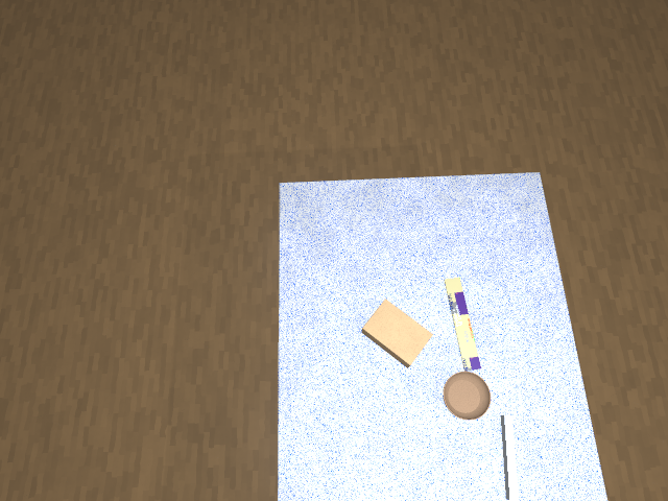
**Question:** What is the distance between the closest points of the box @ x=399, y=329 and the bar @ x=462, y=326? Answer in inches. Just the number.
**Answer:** 2.2

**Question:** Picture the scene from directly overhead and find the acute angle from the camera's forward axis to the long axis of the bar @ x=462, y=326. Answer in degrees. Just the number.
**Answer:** 4

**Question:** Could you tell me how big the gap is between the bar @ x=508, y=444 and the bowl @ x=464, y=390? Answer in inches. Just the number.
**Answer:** 1.3

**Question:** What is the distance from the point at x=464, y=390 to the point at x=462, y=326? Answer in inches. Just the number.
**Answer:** 5.0

